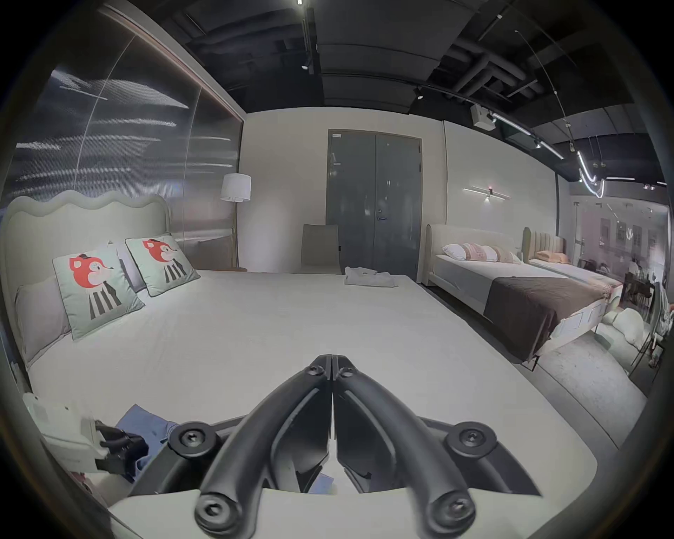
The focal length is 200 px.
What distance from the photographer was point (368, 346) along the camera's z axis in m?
0.543

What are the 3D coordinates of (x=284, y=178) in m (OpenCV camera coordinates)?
(-0.766, -1.340, 2.643)

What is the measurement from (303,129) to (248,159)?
94.9 centimetres

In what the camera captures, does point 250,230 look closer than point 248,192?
No

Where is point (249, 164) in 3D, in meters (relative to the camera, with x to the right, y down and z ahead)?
(-1.329, -1.620, 2.572)

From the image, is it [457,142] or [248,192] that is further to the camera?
[457,142]

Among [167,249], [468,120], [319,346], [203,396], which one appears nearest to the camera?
[203,396]

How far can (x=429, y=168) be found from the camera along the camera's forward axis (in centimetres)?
264.3

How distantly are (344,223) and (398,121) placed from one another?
1892mm

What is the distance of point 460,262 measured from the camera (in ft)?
7.115

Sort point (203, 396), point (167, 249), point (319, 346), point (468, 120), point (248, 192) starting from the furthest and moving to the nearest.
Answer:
point (468, 120), point (248, 192), point (167, 249), point (319, 346), point (203, 396)

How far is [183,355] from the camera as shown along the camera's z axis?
413 millimetres

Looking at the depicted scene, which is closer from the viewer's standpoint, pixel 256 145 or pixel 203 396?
pixel 203 396

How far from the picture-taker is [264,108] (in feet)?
7.777

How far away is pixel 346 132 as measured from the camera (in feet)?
8.252

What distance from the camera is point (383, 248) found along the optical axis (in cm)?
292.2

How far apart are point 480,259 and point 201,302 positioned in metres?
3.022

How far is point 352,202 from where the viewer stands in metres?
2.761

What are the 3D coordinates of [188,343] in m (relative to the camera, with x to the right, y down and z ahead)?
(-0.450, 0.221, 0.472)

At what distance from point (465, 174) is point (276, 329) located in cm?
354.7

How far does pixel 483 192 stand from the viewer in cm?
266.9

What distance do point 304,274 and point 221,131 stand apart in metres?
2.399

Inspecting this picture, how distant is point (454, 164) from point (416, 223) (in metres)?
1.260
